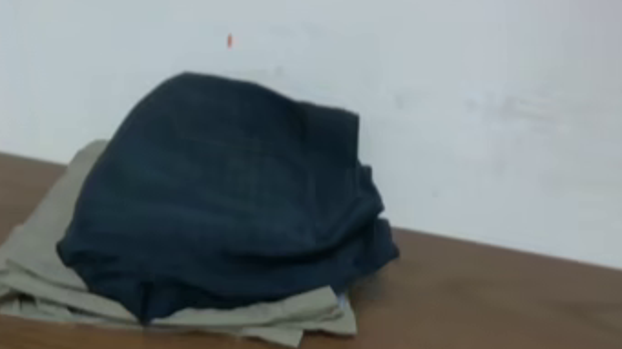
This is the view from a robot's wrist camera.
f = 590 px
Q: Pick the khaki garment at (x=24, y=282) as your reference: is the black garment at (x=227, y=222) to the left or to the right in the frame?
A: right
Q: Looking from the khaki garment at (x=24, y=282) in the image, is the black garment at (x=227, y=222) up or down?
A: up
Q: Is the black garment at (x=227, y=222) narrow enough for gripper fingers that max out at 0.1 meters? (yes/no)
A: no
